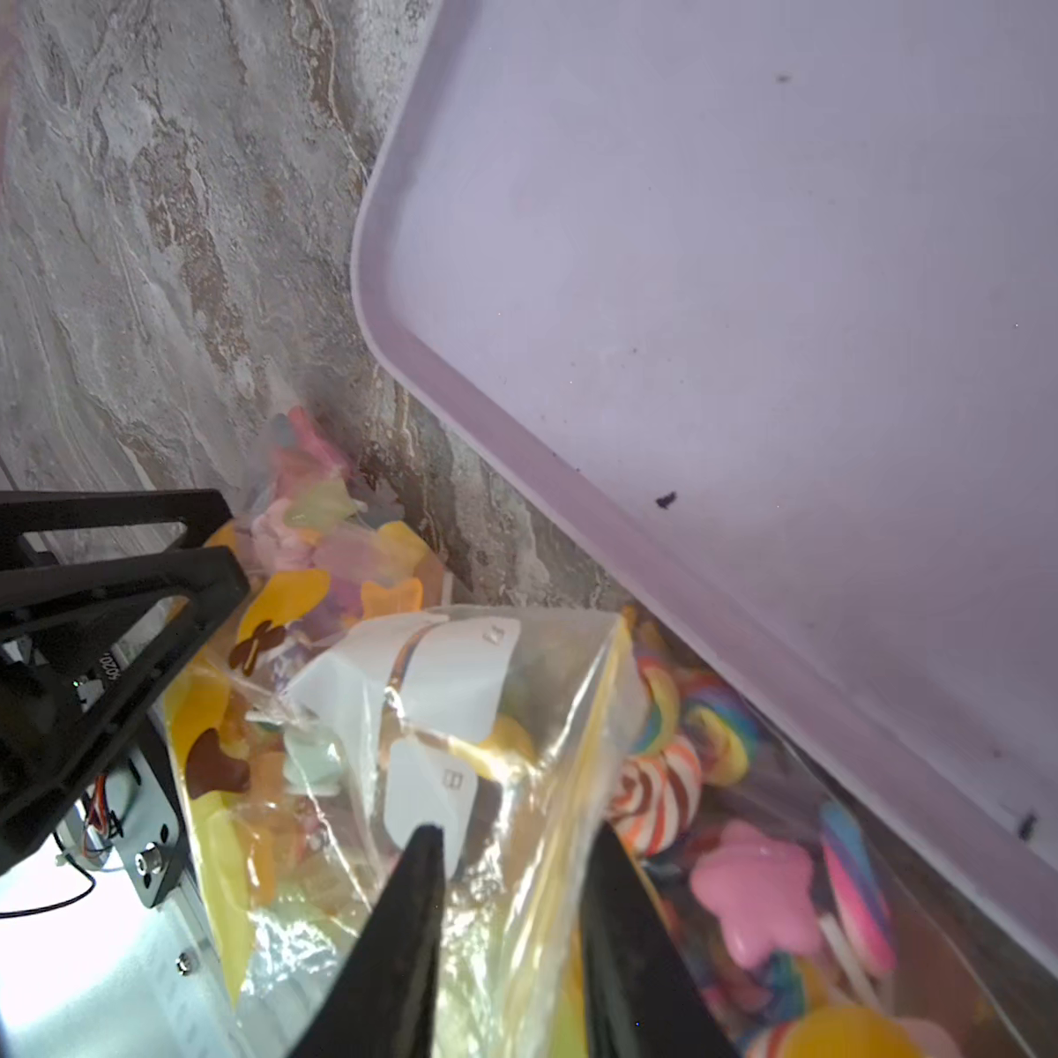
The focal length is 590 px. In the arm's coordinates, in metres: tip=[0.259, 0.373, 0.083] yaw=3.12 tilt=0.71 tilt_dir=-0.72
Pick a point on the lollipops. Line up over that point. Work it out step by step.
Lollipops: pixel (660, 787)
Spot straight below the gripper: (511, 853)
Offset right in the picture ≈ 0.009 m
Offset up in the picture ≈ -0.005 m (measured in the arm's xy plane; from this camera angle, the point appears above the landing spot)
Picture right, in the arm's axes = (cos(yaw), sin(yaw)) = (cos(3.12), sin(3.12)) = (-1.000, 0.022)
Picture up, in the arm's axes = (-sin(yaw), cos(yaw)) = (-0.022, -1.000)
Move = offset right · picture right + offset up · picture up = 0.009 · (-1.000, 0.022) + (-0.005) · (-0.022, -1.000) = (-0.009, 0.005) m
Goal = tip + move = (0.259, 0.373) + (-0.009, 0.005) = (0.250, 0.378) m
Length of the move = √((-0.009)² + 0.005²) = 0.010 m
Already lined up (within 0.02 m)? 0.010 < 0.02, so yes
